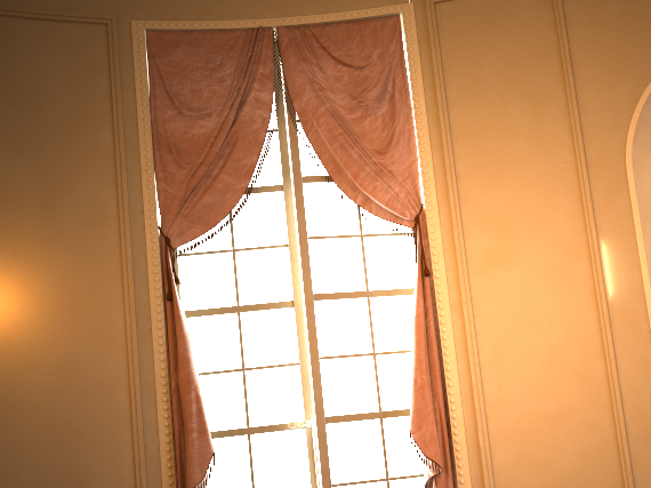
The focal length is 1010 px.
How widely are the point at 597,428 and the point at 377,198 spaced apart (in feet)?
5.16

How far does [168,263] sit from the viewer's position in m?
5.09

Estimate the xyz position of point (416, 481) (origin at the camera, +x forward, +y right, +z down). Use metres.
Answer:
(4.96, 0.44, 1.18)

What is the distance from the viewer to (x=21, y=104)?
5.13 meters

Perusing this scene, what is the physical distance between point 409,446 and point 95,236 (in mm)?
1819

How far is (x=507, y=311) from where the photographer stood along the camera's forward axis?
15.9 feet

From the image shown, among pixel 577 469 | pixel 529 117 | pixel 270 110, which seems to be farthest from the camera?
pixel 270 110

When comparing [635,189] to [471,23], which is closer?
[635,189]

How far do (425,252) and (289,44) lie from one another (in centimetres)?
131

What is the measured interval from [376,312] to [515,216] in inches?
34.1

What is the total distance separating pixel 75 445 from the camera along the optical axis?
475cm

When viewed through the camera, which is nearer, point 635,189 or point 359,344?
point 635,189

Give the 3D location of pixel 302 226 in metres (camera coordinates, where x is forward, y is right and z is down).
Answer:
(5.23, -0.11, -0.08)

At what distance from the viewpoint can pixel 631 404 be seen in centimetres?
451

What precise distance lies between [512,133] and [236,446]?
6.80ft

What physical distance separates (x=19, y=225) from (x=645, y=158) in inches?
117

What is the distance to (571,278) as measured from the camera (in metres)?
4.76

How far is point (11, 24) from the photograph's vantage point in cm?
523

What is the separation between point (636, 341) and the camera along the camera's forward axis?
14.9 ft

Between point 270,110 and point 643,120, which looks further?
point 270,110

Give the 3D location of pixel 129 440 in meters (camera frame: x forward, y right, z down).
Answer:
(4.81, -0.90, 0.91)

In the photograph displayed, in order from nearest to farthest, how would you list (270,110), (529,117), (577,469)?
(577,469)
(529,117)
(270,110)

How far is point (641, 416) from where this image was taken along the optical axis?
4473 millimetres
